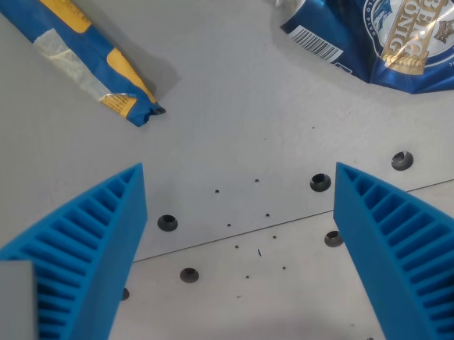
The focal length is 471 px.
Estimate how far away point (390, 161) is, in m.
0.40
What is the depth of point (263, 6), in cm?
34.8
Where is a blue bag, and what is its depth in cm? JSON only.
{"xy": [87, 50], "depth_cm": 33.5}
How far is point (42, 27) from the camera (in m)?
0.32
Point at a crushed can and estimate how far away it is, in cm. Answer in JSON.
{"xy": [399, 30], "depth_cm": 32.6}
